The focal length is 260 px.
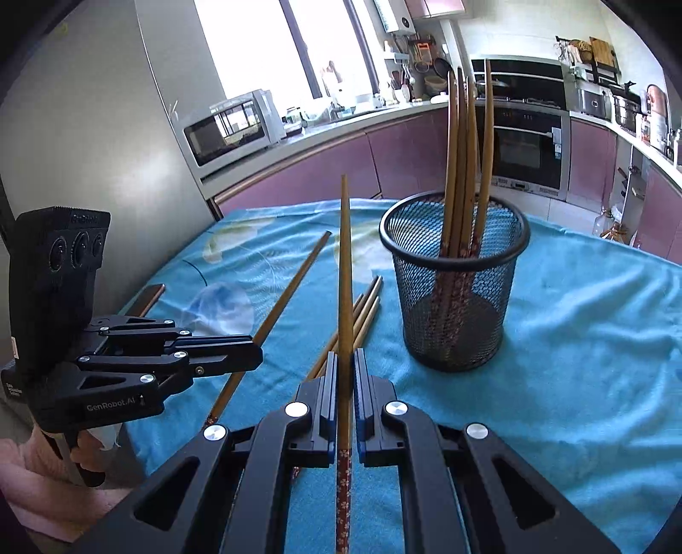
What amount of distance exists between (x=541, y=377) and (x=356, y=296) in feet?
0.602

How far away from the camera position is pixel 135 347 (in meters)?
0.131

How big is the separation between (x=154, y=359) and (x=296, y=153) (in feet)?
2.905

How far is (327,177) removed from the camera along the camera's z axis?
940 millimetres

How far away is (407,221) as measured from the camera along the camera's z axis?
0.171m

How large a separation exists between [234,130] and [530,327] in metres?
1.035

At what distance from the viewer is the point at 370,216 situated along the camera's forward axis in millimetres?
366

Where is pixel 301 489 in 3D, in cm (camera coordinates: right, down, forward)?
(-2.6, 12.7, 13.4)

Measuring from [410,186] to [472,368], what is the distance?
1419 mm

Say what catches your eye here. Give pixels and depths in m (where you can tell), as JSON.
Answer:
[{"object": "microwave", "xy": [230, 127], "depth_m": 0.755}, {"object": "blue floral cloth", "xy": [588, 333]}, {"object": "black mesh cup", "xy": [454, 281]}, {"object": "phone", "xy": [147, 298], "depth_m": 0.384}]

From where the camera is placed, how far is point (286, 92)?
130.3cm

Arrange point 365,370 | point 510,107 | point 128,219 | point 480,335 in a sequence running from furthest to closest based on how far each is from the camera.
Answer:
1. point 510,107
2. point 128,219
3. point 480,335
4. point 365,370

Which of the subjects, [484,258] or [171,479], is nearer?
[171,479]

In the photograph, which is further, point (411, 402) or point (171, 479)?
point (411, 402)

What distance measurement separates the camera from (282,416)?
0.076 m

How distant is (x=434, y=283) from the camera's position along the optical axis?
0.129 m

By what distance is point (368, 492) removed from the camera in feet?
0.410

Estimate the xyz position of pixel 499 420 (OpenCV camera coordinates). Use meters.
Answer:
(0.102, 0.081, 0.132)
